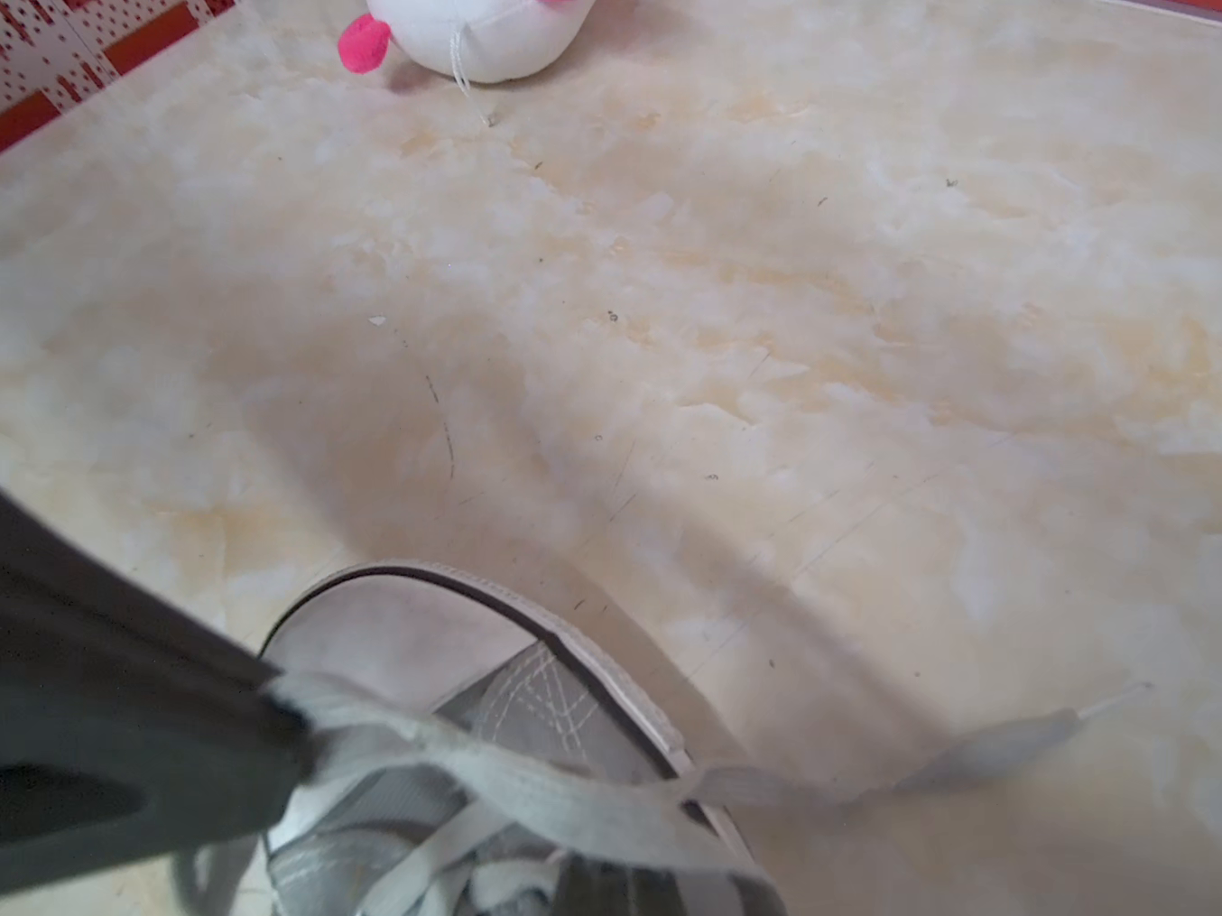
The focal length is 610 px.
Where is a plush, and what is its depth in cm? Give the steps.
Location: (486, 41)
Endpoints: (338, 42), (569, 42)
Span in the image = 569 - 338 = 231 px
Physical span ≈ 11.4 cm
Depth = focal length · physical span / span in the image = 610 · 11.4 / 231 = 30.1 cm
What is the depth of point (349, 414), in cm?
23.0
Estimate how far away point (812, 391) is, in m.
0.202
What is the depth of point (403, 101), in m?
0.322
